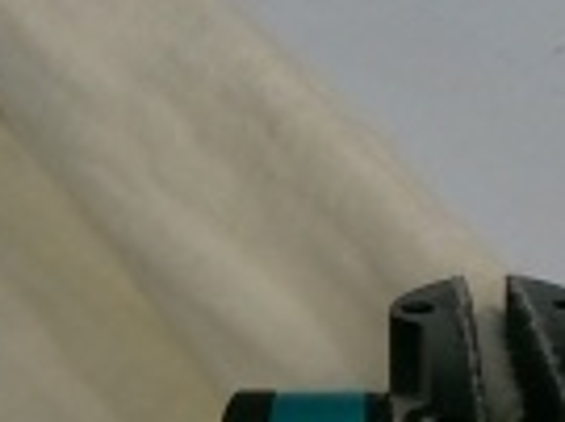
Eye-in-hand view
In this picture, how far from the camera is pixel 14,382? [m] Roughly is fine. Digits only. 0.17
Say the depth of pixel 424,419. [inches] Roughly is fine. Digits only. 3
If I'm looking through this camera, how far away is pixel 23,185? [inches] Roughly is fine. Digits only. 8
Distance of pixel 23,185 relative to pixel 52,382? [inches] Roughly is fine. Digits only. 2
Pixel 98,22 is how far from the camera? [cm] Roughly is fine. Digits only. 18
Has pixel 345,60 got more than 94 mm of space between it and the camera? Yes.
